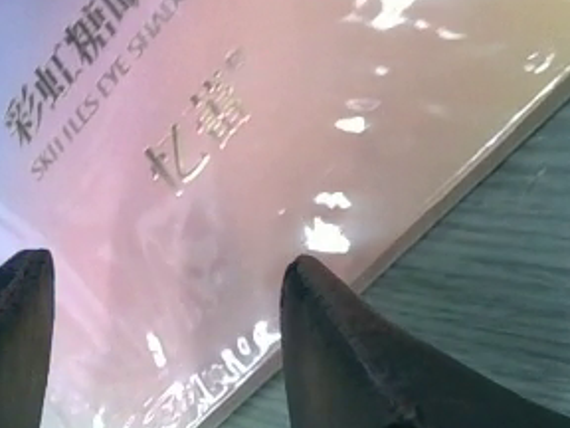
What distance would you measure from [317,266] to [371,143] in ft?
0.148

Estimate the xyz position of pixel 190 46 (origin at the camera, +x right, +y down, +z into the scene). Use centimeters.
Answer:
(-2.1, -3.8, 19.0)

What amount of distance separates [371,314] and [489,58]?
69 millimetres

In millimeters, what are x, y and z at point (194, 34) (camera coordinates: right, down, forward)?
(-20, -40, 189)

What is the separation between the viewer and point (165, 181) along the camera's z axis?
0.193 metres

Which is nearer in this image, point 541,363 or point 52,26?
point 541,363

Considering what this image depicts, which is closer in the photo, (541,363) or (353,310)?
(353,310)

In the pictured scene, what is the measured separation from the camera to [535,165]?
0.169 meters

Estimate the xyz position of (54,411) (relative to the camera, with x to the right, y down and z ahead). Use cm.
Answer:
(-5.7, 4.8, 20.8)

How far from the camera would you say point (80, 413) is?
205 millimetres

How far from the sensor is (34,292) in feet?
0.404

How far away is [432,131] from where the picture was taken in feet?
0.554

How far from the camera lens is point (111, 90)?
200 mm

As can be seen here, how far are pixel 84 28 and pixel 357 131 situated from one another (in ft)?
0.250

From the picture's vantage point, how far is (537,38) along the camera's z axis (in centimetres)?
16.0

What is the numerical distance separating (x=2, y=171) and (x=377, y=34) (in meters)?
0.105

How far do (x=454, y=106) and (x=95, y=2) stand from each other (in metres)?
0.091

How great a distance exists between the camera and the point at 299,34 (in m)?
0.179

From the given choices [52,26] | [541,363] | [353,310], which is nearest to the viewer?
[353,310]

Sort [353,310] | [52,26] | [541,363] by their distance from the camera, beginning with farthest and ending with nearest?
[52,26], [541,363], [353,310]

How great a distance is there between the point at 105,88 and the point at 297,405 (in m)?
0.103

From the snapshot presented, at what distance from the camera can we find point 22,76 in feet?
0.704
